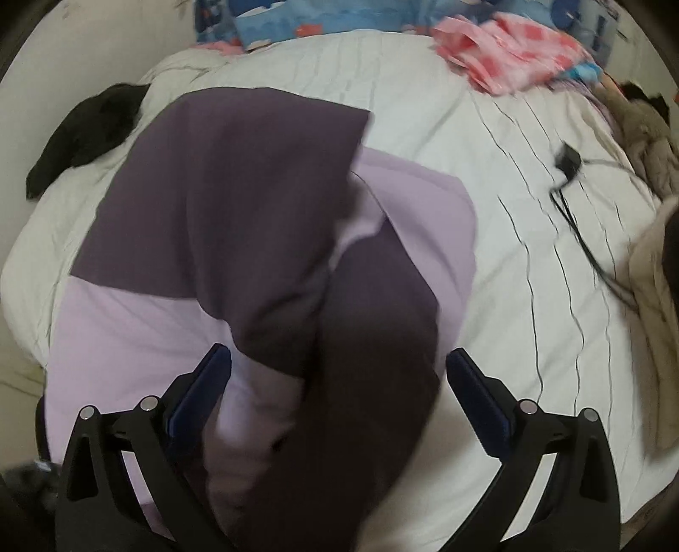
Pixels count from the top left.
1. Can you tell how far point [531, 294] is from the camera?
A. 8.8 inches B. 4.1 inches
A
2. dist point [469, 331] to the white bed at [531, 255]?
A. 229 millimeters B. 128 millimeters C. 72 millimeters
B
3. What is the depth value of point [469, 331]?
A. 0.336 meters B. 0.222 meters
B
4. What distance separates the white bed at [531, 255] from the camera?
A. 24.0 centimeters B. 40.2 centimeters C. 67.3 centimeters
A
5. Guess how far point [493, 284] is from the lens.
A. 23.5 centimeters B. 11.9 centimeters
A
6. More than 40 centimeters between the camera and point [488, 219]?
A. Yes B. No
B
